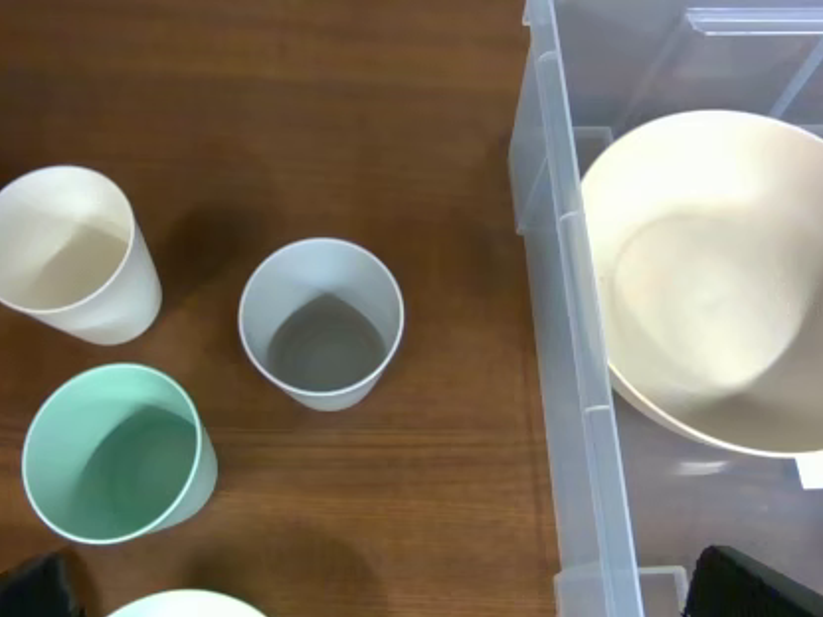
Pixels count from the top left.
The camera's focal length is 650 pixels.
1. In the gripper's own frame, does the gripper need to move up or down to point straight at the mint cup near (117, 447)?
For pointing at the mint cup near (117, 447), the required vertical shift in the end effector's frame is down.
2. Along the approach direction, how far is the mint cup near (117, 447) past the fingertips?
0.217 metres along the approach axis.
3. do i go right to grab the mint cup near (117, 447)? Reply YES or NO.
NO
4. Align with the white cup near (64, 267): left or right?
Left, that's it.
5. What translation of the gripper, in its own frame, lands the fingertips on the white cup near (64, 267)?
Move 0.182 metres to the left, 0.040 metres down and 0.272 metres forward.
